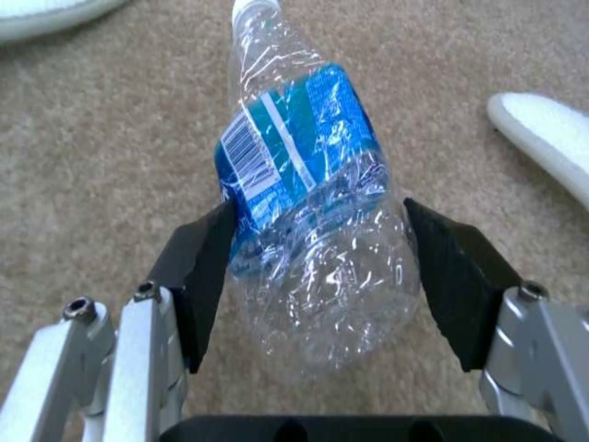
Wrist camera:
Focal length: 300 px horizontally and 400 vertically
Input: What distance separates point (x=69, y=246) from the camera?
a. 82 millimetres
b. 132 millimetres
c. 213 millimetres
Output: b
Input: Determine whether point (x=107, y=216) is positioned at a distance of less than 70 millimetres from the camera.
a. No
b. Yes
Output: a
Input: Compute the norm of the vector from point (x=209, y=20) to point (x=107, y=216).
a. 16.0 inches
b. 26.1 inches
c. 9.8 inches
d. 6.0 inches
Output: d
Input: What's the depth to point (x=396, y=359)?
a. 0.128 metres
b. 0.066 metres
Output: a
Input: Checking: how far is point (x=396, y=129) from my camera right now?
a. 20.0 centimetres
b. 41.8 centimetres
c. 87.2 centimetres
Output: a
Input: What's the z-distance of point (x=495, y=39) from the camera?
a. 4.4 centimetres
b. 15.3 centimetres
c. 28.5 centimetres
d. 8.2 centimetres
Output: c
